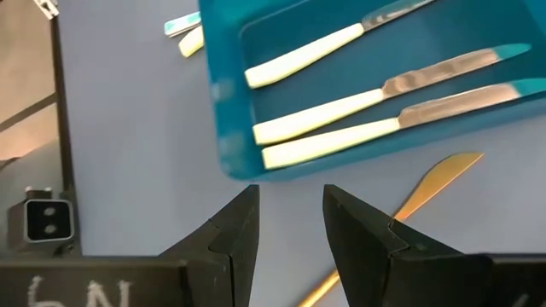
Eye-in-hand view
How far must the end effector move forward until its tips are level with the blue tray located at 223,101 in mm? Format: JSON
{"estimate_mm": 123}
Where is the blue tray located at 223,101 left-right relative to the gripper fingers, and how far in mm? Format: JSON Use signs: + is right.
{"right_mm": -49}
